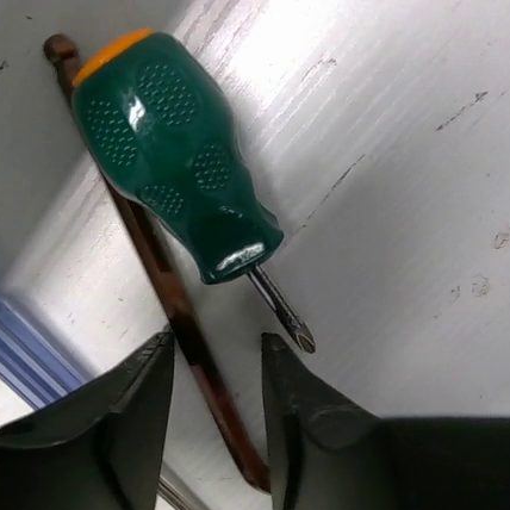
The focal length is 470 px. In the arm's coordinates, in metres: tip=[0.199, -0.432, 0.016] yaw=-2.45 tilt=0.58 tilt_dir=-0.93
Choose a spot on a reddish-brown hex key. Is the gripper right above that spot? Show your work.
Reddish-brown hex key: pixel (180, 316)
Where the gripper would land: (216, 341)
Offset right in the image ≈ -0.012 m
Offset up in the image ≈ 0.010 m
Image right, in the arm's axes = (cos(yaw), sin(yaw)) = (cos(-2.45), sin(-2.45)) = (-0.770, -0.638)
Image up, in the arm's axes = (-sin(yaw), cos(yaw)) = (0.638, -0.770)
Move = offset right × image right + offset up × image up = -0.012 × (-0.770, -0.638) + 0.010 × (0.638, -0.770) = (0.016, 0.000) m
Target = tip + move = (0.199, -0.432) + (0.016, 0.000) = (0.215, -0.432) m
Length of the move = √(0.016² + 0.000²) = 0.016 m
Lined up (within 0.02 m)? 0.016 < 0.02, so yes
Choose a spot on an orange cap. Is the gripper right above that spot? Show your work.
Orange cap: pixel (113, 55)
Where the gripper would land: (216, 341)
Offset right in the image ≈ -0.020 m
Offset up in the image ≈ 0.079 m
Image right, in the arm's axes = (cos(yaw), sin(yaw)) = (cos(-2.45), sin(-2.45)) = (-0.770, -0.638)
Image up, in the arm's axes = (-sin(yaw), cos(yaw)) = (0.638, -0.770)
Move = offset right × image right + offset up × image up = -0.020 × (-0.770, -0.638) + 0.079 × (0.638, -0.770) = (0.066, -0.048) m
Target = tip + move = (0.199, -0.432) + (0.066, -0.048) = (0.265, -0.480) m
Length of the move = √(0.066² + (-0.048)²) = 0.082 m
Lined up (within 0.02 m)? 0.082 ≥ 0.02, so no
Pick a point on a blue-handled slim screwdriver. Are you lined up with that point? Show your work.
Blue-handled slim screwdriver: pixel (10, 346)
Where the gripper would land: (216, 341)
Offset right in the image ≈ -0.063 m
Offset up in the image ≈ 0.003 m
Image right, in the arm's axes = (cos(yaw), sin(yaw)) = (cos(-2.45), sin(-2.45)) = (-0.770, -0.638)
Image up, in the arm's axes = (-sin(yaw), cos(yaw)) = (0.638, -0.770)
Move = offset right × image right + offset up × image up = -0.063 × (-0.770, -0.638) + 0.003 × (0.638, -0.770) = (0.050, 0.038) m
Target = tip + move = (0.199, -0.432) + (0.050, 0.038) = (0.249, -0.394) m
Length of the move = √(0.050² + 0.038²) = 0.063 m
Lined up (within 0.02 m)? 0.063 ≥ 0.02, so no
